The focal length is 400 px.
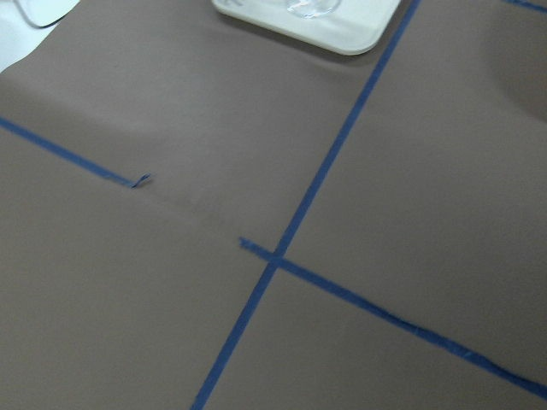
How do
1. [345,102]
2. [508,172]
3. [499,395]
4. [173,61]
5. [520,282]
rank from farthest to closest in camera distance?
[173,61] > [345,102] > [508,172] > [520,282] > [499,395]

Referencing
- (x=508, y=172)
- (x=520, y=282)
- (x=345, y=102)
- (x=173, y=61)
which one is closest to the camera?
(x=520, y=282)

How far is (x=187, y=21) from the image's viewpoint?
1.582 ft

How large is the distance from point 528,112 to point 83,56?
49.8 centimetres

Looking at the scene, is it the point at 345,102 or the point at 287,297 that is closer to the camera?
the point at 287,297

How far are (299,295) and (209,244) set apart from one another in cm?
9.5

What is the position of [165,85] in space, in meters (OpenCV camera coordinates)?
(-0.122, -0.137, 0.447)

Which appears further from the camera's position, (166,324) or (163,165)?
(163,165)

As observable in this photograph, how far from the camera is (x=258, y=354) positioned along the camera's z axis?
332mm

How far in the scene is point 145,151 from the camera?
414mm

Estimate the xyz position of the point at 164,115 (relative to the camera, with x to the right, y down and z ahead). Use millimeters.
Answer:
(-118, -99, 431)

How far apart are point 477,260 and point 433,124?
5.69 inches

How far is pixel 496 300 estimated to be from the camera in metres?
0.337

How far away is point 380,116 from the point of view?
41.3 cm

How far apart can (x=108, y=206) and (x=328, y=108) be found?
246mm

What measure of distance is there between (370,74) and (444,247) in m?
0.203

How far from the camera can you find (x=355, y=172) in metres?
0.391

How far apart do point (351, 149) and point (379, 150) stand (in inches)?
1.10

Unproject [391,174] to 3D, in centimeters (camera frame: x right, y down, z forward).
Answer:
(11.4, -3.2, 38.8)

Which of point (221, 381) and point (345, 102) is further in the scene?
point (345, 102)

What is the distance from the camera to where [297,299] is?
348 mm

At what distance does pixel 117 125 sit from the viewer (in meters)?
0.429

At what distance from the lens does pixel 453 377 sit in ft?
1.037
